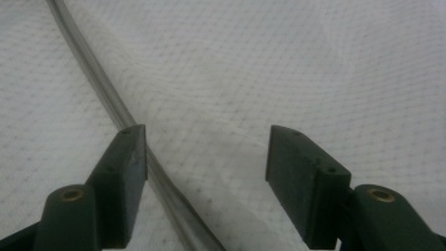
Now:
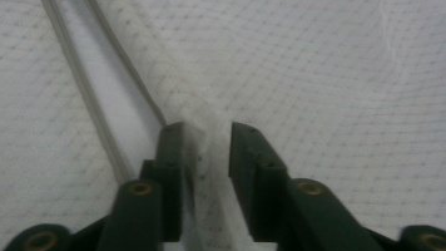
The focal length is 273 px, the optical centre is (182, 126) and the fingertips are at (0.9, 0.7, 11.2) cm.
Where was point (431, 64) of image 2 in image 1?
[369, 56]
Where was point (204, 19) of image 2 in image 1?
[191, 44]
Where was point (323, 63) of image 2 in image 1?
[287, 64]
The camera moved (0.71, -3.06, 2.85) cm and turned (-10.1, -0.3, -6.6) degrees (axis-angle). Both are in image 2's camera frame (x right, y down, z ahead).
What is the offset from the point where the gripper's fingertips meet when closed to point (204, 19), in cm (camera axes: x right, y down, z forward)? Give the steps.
In image 1: (191, 44)
Lens distortion: small
With the camera's turn undone = (191, 44) rotated by (10.1, 0.3, 6.6) degrees = (206, -10)
Disparity in y = -10 - 19 = -29 px
Pixels from centre = -10 - 126 = -136 px
Depth = (focal length · move down - pixels from centre · move ahead) / disparity = (273 · (-3.06) - (-136) · 2.85) / (-29) = (-835.38 - (-387.6)) / (-29) = -447.78 / (-29) = 15.4 cm
Right of the camera = (x - centre x) · depth / focal length = (204 - 182) · 15.4 / 273 = 1.2 cm
Down from the camera = (y - centre y) · depth / focal length = (19 - 126) · 15.4 / 273 = -6.0 cm
Offset = (right, down, depth) - fingertips = (1.2, -6.0, 15.4) - (0.9, 0.7, 11.2) = (0.3, -6.7, 4.2) cm
Would closing now pinch that exact spot? no
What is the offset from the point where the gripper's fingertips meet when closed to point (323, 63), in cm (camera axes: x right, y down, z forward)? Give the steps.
In image 1: (287, 64)
Lens distortion: small
With the camera's turn undone = (287, 64) rotated by (10.1, 0.3, 6.6) degrees = (304, 24)
Disparity in y = 24 - 63 = -39 px
Pixels from centre = 24 - 126 = -102 px
Depth = (focal length · move down - pixels from centre · move ahead) / disparity = (273 · (-3.06) - (-102) · 2.85) / (-39) = (-835.38 - (-290.7)) / (-39) = -544.68 / (-39) = 14.0 cm
Right of the camera = (x - centre x) · depth / focal length = (323 - 182) · 14.0 / 273 = 7.2 cm
Down from the camera = (y - centre y) · depth / focal length = (63 - 126) · 14.0 / 273 = -3.2 cm
Offset = (right, down, depth) - fingertips = (7.2, -3.2, 14.0) - (0.9, 0.7, 11.2) = (6.3, -3.9, 2.8) cm
Would closing now pinch that exact spot? no
